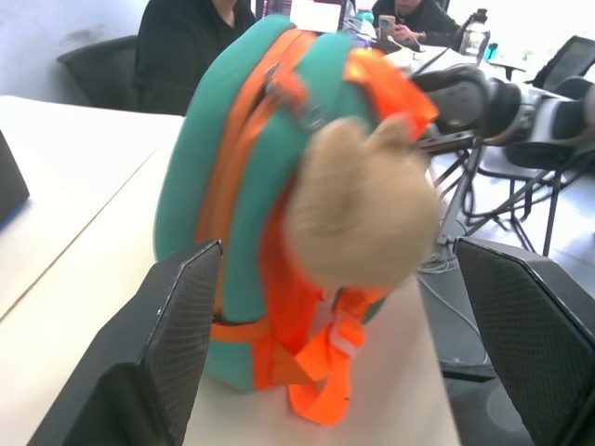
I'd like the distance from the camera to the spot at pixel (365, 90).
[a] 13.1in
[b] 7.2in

b

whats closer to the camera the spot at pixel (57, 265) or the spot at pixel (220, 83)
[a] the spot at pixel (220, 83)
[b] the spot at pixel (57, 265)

a

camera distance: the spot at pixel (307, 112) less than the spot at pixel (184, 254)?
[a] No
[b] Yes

a

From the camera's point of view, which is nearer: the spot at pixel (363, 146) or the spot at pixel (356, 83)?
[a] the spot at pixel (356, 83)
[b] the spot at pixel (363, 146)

b

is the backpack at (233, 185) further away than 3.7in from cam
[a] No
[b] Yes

b

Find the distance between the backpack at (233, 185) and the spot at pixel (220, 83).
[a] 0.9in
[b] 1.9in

b

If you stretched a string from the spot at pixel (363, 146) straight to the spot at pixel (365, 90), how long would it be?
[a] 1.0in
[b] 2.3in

b

